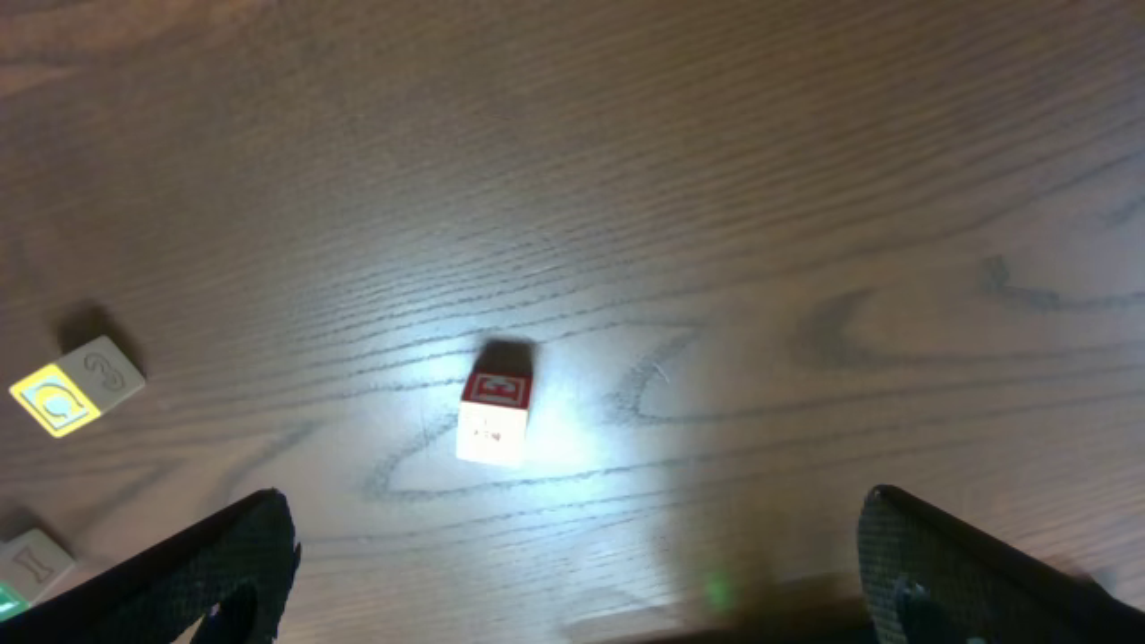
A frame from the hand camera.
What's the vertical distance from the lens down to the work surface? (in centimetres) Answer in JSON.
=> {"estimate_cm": 24.5}
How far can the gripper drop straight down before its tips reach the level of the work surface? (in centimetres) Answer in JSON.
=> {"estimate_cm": 17.2}
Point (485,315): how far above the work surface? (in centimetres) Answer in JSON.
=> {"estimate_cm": 0.0}
